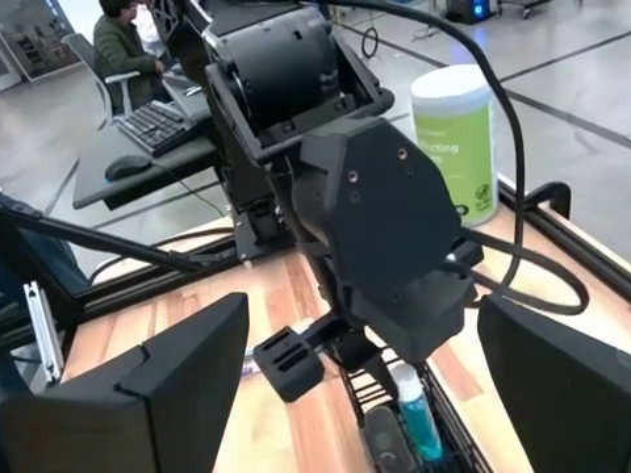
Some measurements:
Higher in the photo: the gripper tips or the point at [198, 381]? the gripper tips
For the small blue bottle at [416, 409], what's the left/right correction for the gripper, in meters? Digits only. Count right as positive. +0.062
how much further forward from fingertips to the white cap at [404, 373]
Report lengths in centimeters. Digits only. 18.1
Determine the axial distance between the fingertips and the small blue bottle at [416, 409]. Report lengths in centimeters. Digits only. 17.1
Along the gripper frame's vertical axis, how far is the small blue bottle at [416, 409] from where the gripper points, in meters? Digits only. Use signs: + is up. -0.188
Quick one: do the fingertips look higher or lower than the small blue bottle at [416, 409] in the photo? higher
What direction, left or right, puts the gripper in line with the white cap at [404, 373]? right
